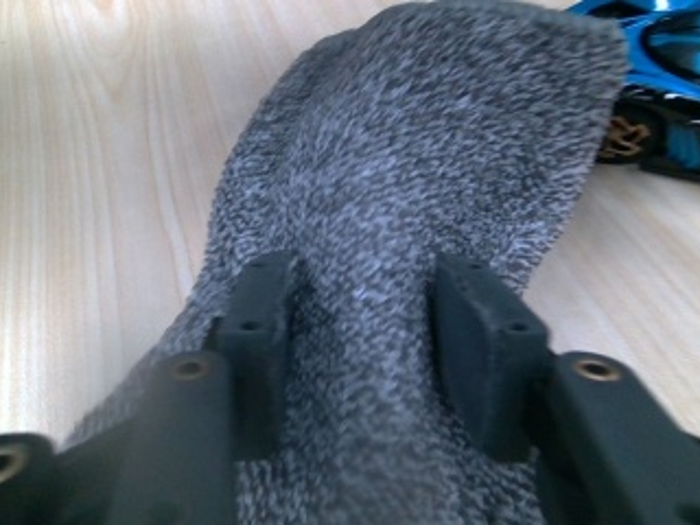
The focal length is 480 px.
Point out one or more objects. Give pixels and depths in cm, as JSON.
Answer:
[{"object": "soft sock", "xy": [427, 165], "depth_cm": 10.5}]

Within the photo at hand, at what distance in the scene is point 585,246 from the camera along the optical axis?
5.56 inches

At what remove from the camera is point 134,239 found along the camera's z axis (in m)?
0.155

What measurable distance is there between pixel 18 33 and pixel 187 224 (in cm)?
17.0

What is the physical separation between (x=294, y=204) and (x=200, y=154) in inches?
3.00

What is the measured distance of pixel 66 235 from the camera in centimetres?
15.8

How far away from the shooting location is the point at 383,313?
3.51 inches

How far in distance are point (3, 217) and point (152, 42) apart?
0.104m

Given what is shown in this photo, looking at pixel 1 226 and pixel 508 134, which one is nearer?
pixel 508 134

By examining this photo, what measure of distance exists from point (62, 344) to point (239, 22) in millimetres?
160

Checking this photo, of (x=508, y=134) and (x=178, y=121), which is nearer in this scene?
(x=508, y=134)

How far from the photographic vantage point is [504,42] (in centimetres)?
10.6

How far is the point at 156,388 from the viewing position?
0.211ft

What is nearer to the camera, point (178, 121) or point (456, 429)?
point (456, 429)

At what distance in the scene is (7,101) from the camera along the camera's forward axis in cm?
20.0

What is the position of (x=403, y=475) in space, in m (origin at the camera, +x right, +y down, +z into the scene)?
(0.009, 0.035, 0.078)

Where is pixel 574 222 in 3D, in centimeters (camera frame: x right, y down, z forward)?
(6.6, -1.2, 14.6)

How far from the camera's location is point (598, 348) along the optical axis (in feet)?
0.412
